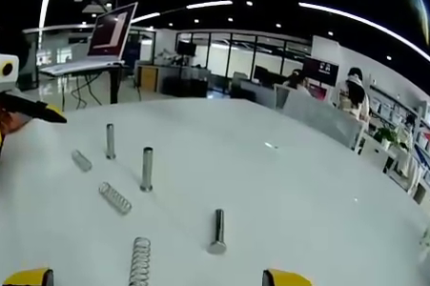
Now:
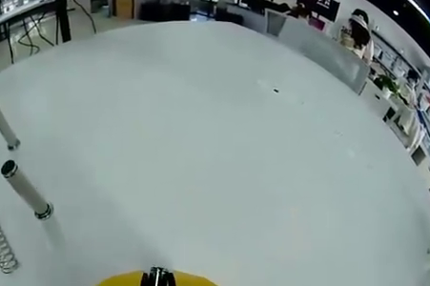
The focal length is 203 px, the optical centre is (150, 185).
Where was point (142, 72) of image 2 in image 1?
[189, 133]
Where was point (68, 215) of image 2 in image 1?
[163, 190]
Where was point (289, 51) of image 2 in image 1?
[291, 121]
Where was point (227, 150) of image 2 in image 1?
[245, 173]
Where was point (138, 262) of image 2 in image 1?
[207, 210]
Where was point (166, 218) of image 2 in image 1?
[217, 196]
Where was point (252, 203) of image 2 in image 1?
[261, 195]
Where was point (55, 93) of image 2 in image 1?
[132, 135]
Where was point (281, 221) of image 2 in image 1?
[279, 204]
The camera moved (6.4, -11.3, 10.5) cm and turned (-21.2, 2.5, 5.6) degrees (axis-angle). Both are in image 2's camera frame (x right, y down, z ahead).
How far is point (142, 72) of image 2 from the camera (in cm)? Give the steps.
Same point in image 1: (189, 133)
Lens distortion: too large to triangulate
Estimated depth ≈ 27.6 cm
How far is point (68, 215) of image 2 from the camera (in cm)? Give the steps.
Same point in image 1: (163, 190)
Lens distortion: too large to triangulate
Estimated depth ≈ 14.4 cm
